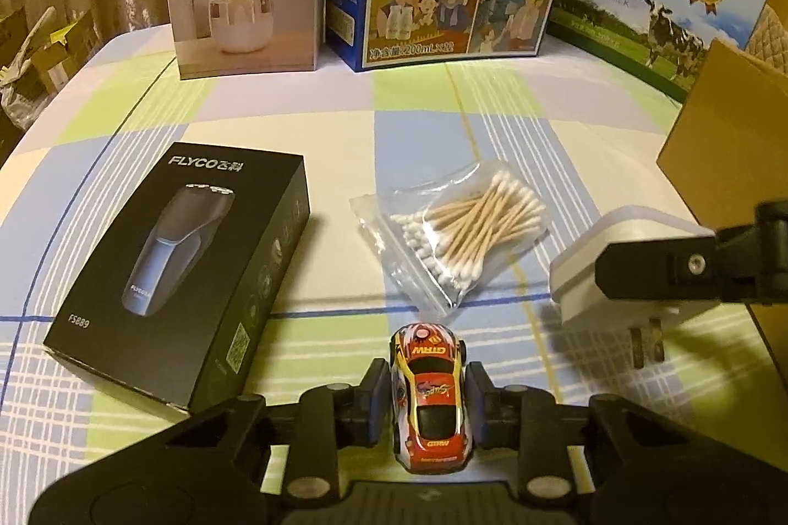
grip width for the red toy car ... 0.9 inches
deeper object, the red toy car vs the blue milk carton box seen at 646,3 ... the blue milk carton box
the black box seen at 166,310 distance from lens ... 4.9 inches
